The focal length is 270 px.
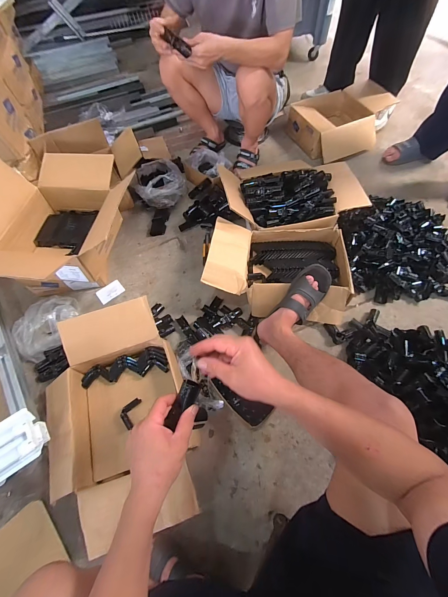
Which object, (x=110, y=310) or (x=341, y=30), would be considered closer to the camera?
(x=110, y=310)

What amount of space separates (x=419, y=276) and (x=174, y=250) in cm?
91.2

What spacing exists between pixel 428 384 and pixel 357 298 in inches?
13.80

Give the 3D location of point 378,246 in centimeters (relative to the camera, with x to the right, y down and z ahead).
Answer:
(56.1, -18.9, 96.6)

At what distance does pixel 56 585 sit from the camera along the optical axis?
1.213ft

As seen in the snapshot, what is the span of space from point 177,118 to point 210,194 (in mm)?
760

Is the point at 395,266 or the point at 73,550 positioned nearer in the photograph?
the point at 73,550

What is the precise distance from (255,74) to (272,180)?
1.237 ft

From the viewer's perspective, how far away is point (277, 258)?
97.8cm

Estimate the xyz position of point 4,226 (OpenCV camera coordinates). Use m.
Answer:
(-0.704, -0.230, 0.854)

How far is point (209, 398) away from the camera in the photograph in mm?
834

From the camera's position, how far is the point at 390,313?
927mm

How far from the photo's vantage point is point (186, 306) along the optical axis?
3.208 ft

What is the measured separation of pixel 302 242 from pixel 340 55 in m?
1.197

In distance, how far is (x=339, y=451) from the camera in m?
0.389

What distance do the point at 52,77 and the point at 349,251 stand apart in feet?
7.765

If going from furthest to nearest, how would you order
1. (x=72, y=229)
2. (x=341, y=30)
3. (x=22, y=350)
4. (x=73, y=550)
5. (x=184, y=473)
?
1. (x=341, y=30)
2. (x=72, y=229)
3. (x=22, y=350)
4. (x=73, y=550)
5. (x=184, y=473)

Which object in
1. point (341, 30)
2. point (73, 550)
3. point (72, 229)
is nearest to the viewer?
point (73, 550)

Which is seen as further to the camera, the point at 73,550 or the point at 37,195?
the point at 37,195

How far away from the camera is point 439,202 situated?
114.5cm

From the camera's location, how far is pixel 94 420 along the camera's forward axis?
0.802 meters

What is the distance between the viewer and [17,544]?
2.442 ft

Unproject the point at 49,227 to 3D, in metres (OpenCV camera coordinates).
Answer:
(-0.658, -0.266, 1.002)
